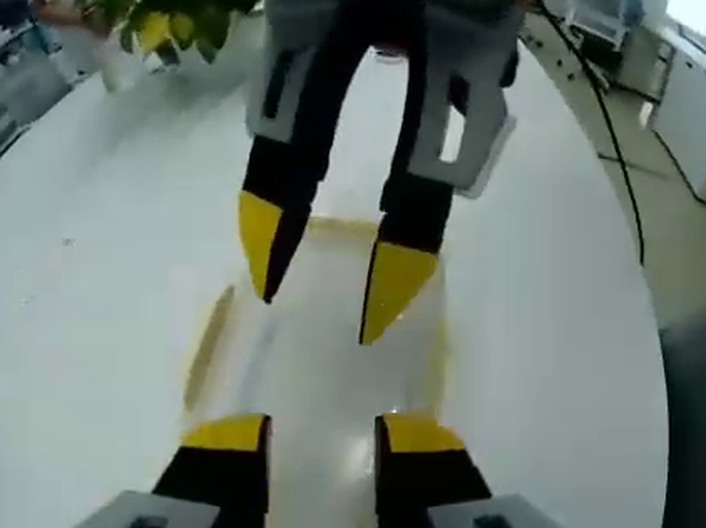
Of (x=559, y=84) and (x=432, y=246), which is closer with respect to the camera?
(x=432, y=246)

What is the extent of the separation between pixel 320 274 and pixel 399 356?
8.6 cm

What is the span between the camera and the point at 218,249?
0.935 feet

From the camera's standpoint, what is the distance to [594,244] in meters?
0.272

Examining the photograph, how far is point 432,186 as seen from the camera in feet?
0.348

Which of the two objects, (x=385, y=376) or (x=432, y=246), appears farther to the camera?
(x=385, y=376)

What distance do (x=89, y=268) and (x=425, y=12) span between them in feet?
1.161

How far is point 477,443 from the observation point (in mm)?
187

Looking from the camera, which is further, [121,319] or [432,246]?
[121,319]

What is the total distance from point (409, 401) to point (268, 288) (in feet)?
0.390

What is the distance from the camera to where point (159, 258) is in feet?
0.928

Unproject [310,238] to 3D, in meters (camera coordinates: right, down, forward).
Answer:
(-0.035, -0.021, 0.288)

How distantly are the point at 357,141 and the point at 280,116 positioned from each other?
0.266 metres

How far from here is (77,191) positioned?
14.20 inches

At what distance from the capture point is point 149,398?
207mm

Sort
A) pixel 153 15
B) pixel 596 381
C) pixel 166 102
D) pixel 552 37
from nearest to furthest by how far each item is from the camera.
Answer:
1. pixel 596 381
2. pixel 153 15
3. pixel 166 102
4. pixel 552 37

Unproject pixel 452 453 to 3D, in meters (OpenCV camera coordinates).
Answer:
(0.027, 0.050, 0.081)

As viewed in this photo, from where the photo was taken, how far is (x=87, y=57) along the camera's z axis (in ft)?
2.856

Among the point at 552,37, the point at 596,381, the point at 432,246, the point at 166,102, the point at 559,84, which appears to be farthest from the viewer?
the point at 552,37

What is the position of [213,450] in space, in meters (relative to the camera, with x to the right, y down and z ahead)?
(-0.036, 0.051, 0.080)

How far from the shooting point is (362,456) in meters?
0.187

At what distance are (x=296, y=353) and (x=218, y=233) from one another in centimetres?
13.7

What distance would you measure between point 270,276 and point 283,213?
0.101ft
